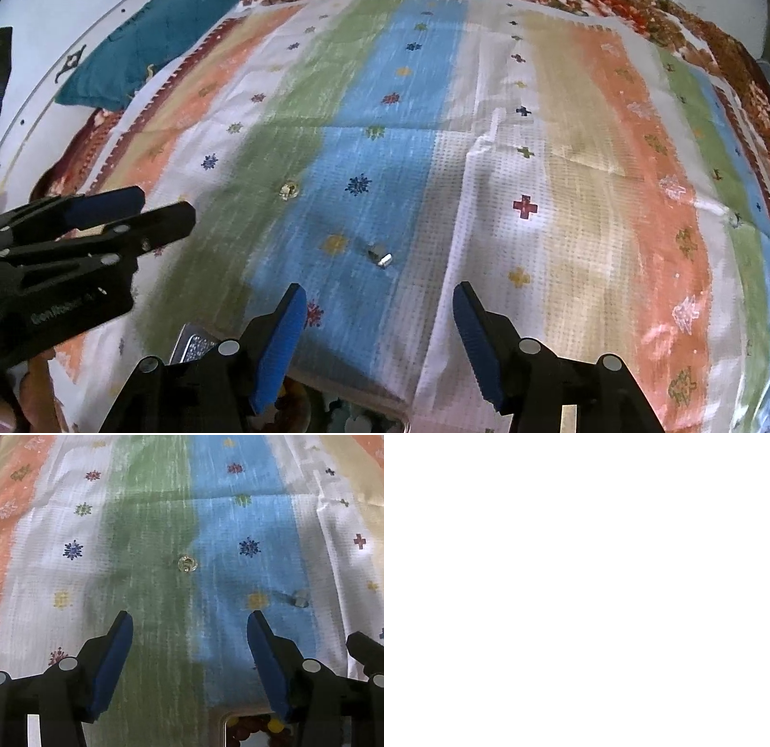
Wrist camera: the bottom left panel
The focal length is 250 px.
1. Could you estimate how far the surface at (163,473) is from the camera, in m?
Approximately 0.286 m
2. Is the striped cloth at (144,469) nearer than 0.2 m to the camera or not? (yes/no)
No
3. Report the depth value at the surface at (353,690). (Unit: m)
Approximately 0.070 m
4. Given 0.41 m, is the surface at (355,546) nearer the camera than that? (yes/no)
Yes
